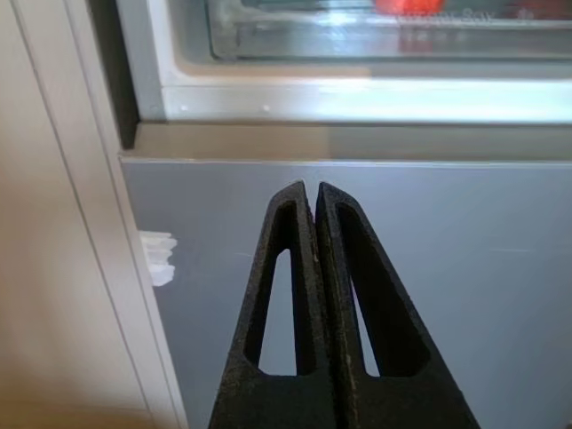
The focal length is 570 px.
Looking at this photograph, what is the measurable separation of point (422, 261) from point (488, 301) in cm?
11.5

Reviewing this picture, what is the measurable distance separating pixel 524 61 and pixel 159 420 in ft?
2.99

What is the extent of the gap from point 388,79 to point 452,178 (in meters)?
0.11

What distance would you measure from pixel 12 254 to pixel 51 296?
0.10m

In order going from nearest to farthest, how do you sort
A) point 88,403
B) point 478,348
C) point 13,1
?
point 13,1
point 478,348
point 88,403

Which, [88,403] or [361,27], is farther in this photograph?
[88,403]

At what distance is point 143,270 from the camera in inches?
31.42

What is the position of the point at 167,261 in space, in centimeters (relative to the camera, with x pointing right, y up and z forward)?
(-13.8, -5.2, 65.8)

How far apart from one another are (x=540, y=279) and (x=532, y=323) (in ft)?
0.28

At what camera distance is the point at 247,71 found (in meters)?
0.58

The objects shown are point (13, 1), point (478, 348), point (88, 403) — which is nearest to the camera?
point (13, 1)

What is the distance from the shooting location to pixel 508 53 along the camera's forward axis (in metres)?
0.58

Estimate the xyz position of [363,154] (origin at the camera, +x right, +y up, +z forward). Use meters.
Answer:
(0.072, 0.058, 0.561)

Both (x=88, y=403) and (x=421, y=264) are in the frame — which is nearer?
(x=421, y=264)

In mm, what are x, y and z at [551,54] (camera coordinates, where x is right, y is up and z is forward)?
(258, 157, 578)

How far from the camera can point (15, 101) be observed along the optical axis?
0.61 meters

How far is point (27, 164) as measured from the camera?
67.1cm

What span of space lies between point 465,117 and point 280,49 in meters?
0.20

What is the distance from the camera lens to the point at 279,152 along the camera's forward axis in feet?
1.85

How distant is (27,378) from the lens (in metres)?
1.02

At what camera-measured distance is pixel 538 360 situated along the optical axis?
78.4cm

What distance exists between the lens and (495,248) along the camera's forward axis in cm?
63.2
